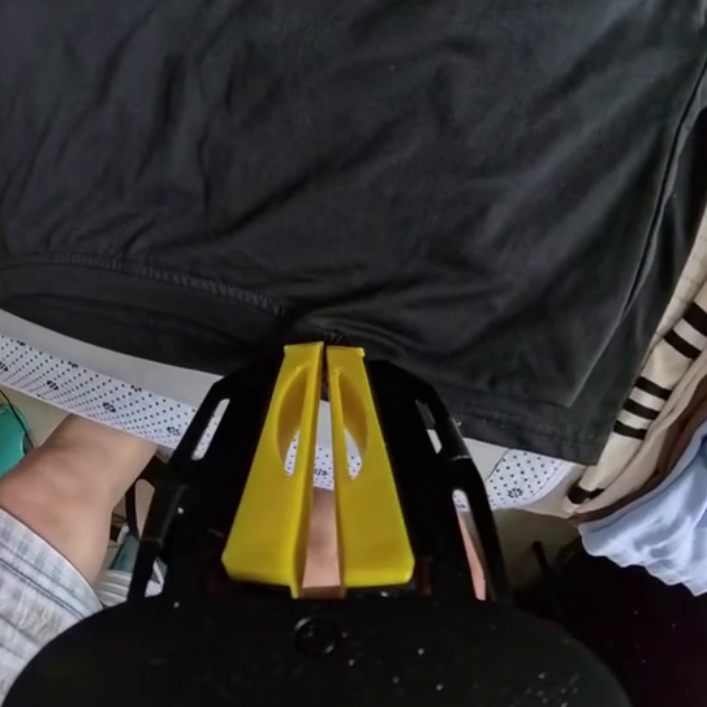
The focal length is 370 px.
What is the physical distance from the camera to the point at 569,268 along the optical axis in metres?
0.181

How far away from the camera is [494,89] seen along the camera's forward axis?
0.142 meters

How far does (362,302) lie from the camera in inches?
7.78

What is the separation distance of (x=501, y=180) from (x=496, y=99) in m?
0.040

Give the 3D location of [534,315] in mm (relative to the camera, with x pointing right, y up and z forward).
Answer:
(102, 21, 192)

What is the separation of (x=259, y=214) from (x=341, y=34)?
0.324 feet

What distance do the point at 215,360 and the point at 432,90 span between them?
0.195m

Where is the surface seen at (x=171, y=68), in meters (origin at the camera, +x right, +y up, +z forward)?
(-0.090, 0.148, 0.141)

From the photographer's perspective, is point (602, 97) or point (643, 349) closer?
point (602, 97)

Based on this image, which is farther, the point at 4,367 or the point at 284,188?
the point at 4,367

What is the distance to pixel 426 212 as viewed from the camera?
0.172 m

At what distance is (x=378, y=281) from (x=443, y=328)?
4.5 cm

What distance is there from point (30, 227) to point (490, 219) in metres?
0.282

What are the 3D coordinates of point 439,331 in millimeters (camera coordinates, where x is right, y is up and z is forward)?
(48, 12, 203)

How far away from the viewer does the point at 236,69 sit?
5.61 inches

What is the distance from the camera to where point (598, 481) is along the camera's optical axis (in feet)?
0.834

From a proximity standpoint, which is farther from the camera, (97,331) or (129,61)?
(97,331)

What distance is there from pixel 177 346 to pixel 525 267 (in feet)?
0.696

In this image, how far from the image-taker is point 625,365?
22.0 cm

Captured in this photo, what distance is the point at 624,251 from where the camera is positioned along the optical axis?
0.561 feet

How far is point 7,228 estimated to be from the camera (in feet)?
0.572
